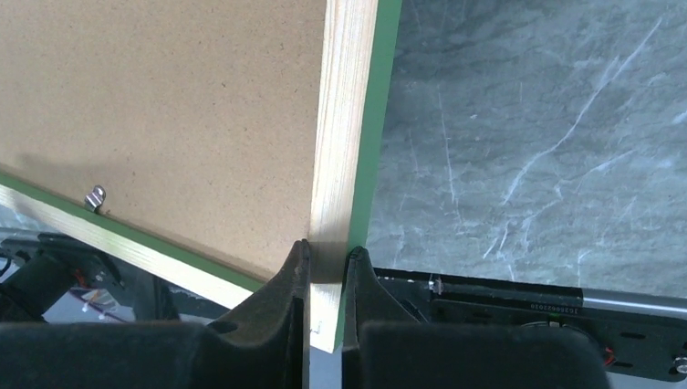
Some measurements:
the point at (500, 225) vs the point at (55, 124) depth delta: 76 mm
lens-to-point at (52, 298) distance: 519 mm
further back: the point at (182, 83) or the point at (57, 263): The point at (57, 263)
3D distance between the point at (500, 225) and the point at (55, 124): 284 mm
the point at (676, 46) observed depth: 189 mm
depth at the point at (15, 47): 209 mm
